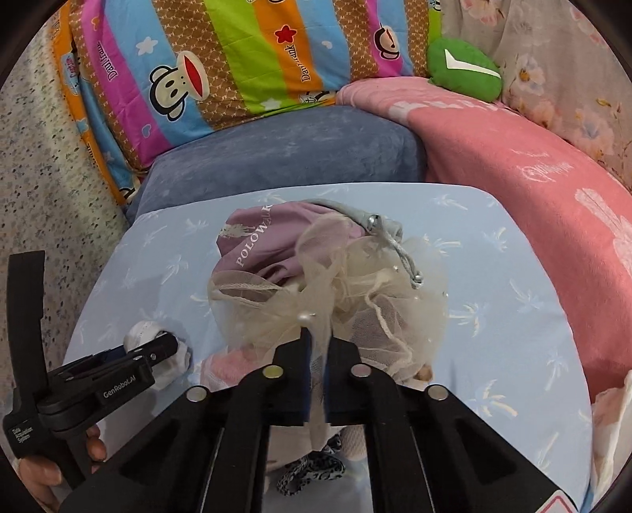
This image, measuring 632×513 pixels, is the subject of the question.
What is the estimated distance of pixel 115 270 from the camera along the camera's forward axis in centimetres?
30.0

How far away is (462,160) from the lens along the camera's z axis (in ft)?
1.33

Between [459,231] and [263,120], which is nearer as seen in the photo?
[459,231]

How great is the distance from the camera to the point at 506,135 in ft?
1.26

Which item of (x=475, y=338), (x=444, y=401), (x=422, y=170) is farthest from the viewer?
(x=422, y=170)

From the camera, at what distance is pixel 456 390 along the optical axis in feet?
0.50

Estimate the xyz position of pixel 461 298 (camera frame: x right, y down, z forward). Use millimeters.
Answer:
(139, 32, 206)

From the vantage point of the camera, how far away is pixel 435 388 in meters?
0.07

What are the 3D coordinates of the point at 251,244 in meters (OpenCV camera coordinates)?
(-0.044, -0.014, 0.158)

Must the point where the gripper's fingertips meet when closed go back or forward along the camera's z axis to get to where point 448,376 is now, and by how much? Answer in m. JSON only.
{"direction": "forward", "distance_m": 0.033}

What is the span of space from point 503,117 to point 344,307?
837 millimetres

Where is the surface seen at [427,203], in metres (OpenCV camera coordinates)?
(0.149, -0.085, 0.303)

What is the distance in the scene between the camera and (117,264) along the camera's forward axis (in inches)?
12.24

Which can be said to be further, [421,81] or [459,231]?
[421,81]

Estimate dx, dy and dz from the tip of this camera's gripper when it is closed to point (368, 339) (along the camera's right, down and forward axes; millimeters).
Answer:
(24, 1, -13)

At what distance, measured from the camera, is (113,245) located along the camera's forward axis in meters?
0.58

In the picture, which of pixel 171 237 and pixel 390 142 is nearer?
pixel 171 237

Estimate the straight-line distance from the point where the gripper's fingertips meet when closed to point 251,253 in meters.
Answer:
0.07

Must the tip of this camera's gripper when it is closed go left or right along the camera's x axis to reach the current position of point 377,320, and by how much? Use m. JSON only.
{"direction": "right", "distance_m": 0.028}

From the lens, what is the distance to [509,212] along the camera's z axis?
1.078 ft

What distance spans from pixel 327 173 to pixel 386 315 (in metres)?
0.44

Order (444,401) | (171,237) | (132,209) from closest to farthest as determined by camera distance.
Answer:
(444,401), (171,237), (132,209)

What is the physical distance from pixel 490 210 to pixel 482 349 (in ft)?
0.72

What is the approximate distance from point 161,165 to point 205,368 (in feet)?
2.09

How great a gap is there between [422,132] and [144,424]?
71.2cm

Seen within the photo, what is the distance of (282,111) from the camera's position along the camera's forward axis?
717mm

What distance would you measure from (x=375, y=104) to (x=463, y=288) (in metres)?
0.64
